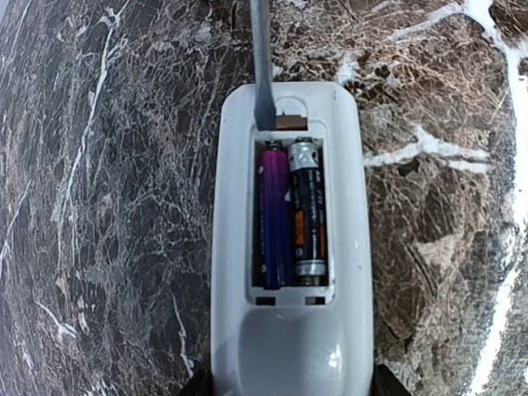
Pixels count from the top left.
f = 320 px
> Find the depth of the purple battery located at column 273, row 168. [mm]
Looks like 96 mm.
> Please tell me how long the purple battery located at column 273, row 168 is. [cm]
It's 4.5 cm long.
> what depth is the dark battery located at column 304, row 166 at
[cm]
The depth is 9.6 cm.
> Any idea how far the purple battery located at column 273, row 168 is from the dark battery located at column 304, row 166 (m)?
~0.010 m
